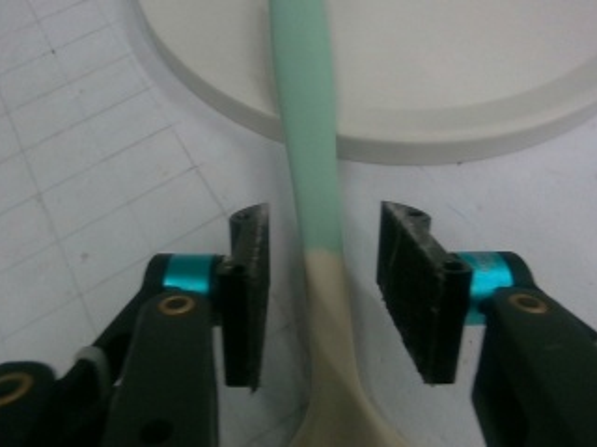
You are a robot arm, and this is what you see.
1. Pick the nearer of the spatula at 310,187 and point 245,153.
spatula at 310,187
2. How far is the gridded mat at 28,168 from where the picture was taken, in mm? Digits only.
132
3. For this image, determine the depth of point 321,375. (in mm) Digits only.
85
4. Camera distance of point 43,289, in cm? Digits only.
11.6
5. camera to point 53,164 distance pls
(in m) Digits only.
0.132
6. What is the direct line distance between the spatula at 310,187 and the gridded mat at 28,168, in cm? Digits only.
9.7
